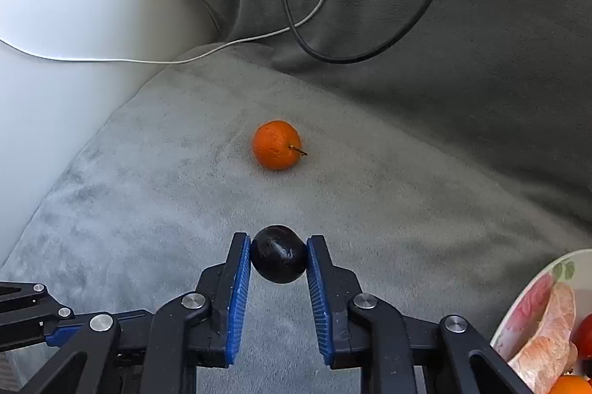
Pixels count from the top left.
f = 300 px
the orange at column 277, row 141 grasp width	3.5 cm.
